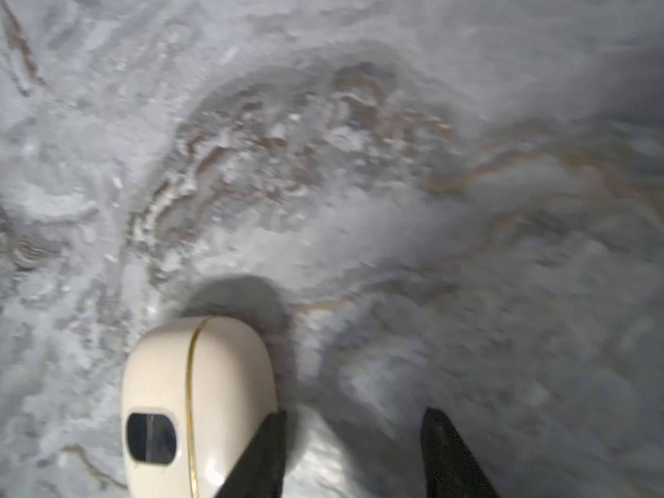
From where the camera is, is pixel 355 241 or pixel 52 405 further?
pixel 52 405

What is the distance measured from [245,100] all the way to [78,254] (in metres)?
0.087

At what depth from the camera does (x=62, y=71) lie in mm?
150

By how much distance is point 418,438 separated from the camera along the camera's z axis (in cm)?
10.0

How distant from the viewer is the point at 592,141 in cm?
8.4

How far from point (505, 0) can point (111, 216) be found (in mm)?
145

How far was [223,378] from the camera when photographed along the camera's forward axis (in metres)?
0.098

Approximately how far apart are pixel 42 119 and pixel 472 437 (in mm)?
191

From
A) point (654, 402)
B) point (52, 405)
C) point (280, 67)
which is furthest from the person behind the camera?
point (52, 405)

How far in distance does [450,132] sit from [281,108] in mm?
53

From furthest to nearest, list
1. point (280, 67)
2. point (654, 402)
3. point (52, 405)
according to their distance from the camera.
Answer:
point (52, 405) > point (280, 67) > point (654, 402)

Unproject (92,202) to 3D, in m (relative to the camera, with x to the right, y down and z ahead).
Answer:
(-0.090, -0.017, 0.144)

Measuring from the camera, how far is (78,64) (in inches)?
5.80

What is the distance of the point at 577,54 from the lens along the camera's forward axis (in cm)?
8.5

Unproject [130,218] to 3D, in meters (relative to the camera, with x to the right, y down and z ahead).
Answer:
(-0.072, -0.011, 0.136)

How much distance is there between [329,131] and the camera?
109 millimetres

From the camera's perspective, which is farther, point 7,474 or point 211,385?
point 7,474

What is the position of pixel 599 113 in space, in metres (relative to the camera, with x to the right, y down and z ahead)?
(0.065, -0.031, 0.083)

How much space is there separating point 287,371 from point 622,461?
8.7 cm

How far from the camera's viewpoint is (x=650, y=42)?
0.079 m

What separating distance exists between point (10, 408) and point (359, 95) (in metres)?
0.180

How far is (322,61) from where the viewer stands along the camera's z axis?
0.359 feet

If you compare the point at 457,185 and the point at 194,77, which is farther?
the point at 194,77
